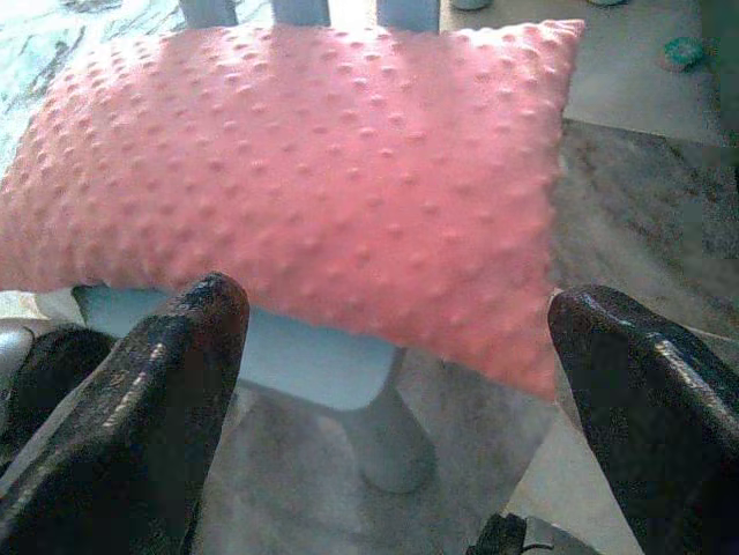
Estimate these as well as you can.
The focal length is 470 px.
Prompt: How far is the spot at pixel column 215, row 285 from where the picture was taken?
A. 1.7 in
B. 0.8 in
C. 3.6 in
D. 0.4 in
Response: C

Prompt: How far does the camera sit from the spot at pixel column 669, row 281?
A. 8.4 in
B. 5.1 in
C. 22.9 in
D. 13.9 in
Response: C

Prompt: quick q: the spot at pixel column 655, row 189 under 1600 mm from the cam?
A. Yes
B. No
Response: A

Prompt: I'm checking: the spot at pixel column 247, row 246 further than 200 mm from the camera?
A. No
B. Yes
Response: B

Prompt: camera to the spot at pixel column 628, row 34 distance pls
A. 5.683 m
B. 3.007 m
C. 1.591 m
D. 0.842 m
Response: D

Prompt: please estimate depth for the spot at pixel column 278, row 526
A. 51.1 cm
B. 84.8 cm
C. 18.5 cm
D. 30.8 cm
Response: A

